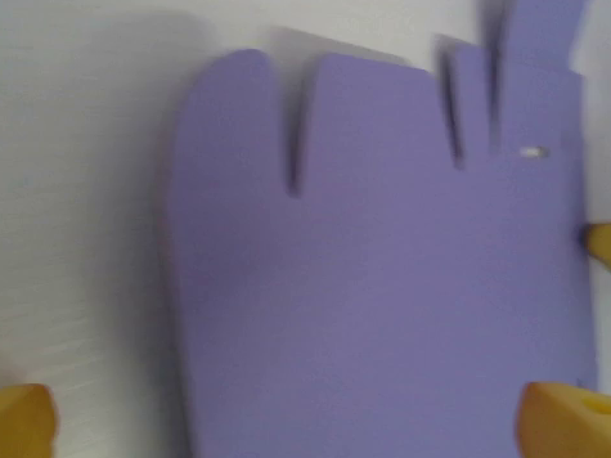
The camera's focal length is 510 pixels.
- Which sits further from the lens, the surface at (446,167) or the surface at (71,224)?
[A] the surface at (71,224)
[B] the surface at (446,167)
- B
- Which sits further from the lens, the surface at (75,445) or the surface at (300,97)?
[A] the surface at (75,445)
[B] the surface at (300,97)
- B
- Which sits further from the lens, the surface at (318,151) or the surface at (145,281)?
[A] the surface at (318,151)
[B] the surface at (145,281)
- A
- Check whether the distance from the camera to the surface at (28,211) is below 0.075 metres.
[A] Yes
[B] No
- B
